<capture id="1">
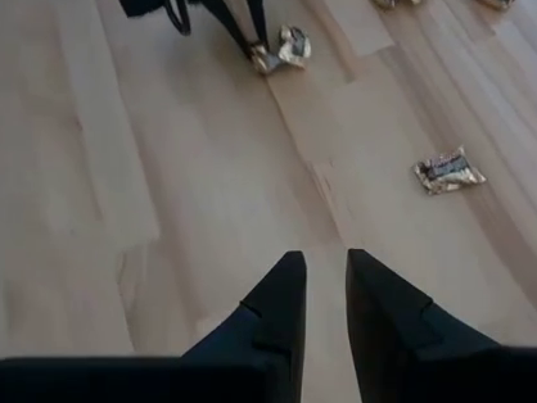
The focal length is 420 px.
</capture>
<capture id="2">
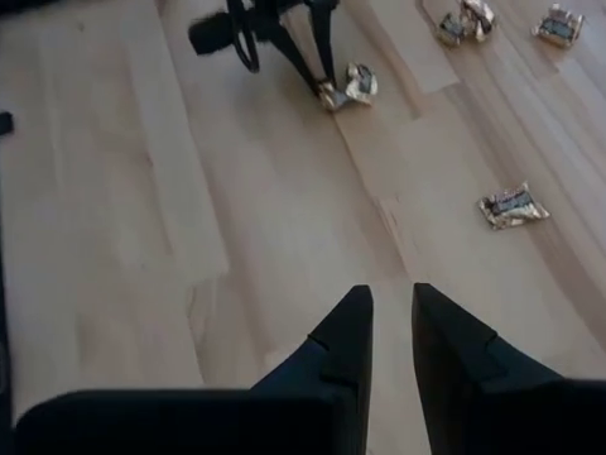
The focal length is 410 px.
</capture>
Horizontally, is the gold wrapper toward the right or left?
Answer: right
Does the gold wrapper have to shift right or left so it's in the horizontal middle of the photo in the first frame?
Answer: left
